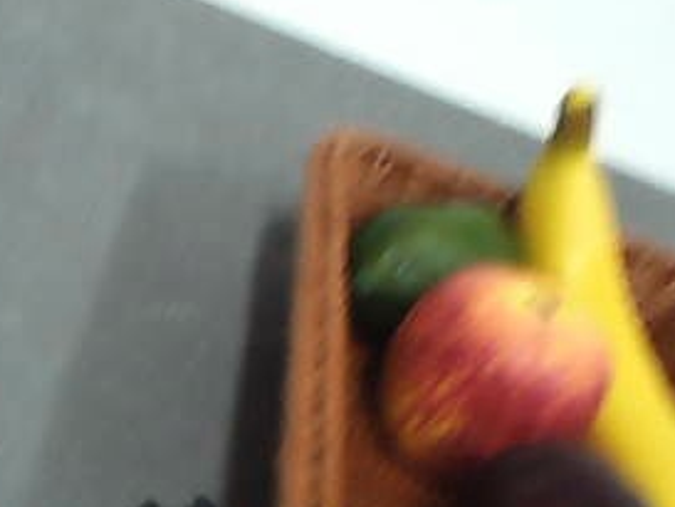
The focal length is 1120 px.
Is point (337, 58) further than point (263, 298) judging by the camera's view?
Yes

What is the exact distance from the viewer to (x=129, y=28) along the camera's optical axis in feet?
2.119

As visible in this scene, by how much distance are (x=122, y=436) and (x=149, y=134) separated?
222 millimetres

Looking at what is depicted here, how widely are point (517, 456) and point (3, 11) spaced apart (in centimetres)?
39.2

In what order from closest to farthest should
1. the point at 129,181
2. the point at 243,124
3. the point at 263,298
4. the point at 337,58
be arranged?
the point at 263,298, the point at 129,181, the point at 243,124, the point at 337,58

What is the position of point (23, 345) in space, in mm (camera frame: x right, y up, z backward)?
(-106, -31, -370)

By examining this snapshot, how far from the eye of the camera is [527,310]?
37.6cm

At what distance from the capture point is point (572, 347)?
37.4 centimetres

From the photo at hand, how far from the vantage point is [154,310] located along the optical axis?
0.422 m

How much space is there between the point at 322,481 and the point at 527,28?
52.6 cm

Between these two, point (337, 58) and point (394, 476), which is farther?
point (337, 58)

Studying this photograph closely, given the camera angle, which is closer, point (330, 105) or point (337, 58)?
point (330, 105)

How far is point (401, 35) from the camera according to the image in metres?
0.753

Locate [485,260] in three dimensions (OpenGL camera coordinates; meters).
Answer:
(0.055, -0.003, -0.433)

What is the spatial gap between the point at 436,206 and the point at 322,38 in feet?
1.063

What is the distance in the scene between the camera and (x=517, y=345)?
36.6 centimetres

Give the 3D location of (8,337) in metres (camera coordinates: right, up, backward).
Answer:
(-0.111, -0.029, -0.371)

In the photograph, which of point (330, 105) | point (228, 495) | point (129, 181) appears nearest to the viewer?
point (228, 495)

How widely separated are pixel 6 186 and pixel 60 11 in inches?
8.27

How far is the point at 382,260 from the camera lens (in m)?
0.424

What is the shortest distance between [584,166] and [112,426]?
216 mm

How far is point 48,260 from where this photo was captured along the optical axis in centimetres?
41.7

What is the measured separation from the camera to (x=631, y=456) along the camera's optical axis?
0.397 m
